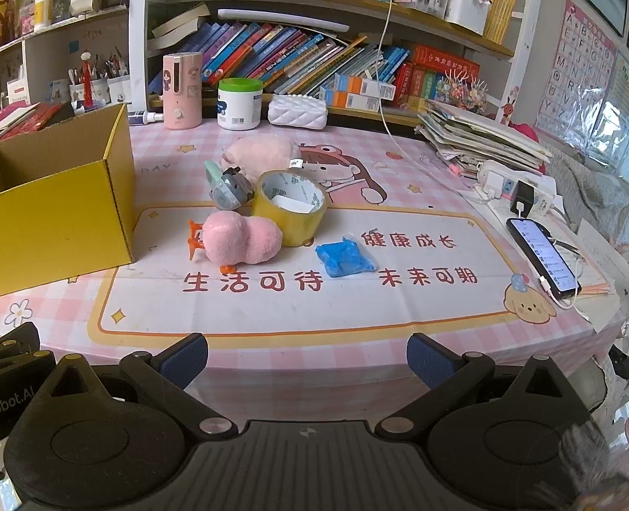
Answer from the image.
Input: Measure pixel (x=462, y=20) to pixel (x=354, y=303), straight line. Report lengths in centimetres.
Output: ~71.5 cm
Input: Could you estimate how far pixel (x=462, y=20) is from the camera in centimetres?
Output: ~50.9 cm
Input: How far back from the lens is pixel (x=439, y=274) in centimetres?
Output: ~34.4 cm
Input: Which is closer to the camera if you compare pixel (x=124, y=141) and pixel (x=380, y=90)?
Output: Pixel (x=124, y=141)
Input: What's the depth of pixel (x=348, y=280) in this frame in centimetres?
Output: ~31.4 cm
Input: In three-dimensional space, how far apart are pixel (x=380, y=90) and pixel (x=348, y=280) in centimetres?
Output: ~57.6 cm
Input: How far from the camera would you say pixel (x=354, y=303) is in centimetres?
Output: ~29.2 cm
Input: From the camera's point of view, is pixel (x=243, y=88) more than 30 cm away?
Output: Yes
